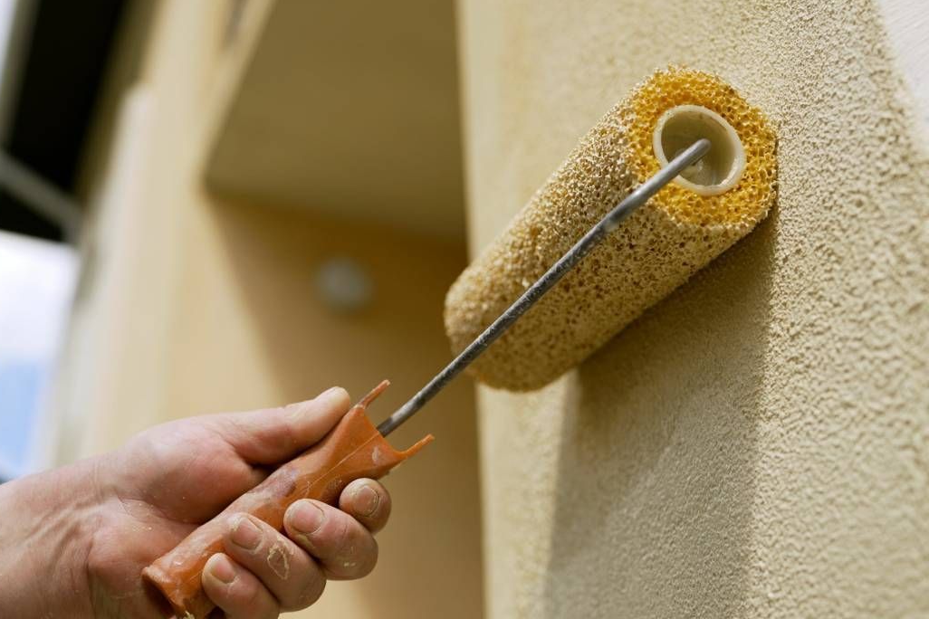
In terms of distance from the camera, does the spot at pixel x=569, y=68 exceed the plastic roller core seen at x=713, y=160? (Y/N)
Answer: Y.
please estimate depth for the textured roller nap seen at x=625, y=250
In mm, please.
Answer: 718 millimeters.
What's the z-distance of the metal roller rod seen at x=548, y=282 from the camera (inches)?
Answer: 28 inches.
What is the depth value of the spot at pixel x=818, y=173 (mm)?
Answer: 677 millimeters.
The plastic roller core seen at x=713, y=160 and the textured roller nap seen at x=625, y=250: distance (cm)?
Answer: 6 centimeters.
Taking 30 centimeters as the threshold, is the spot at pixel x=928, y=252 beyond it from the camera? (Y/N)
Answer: Y.
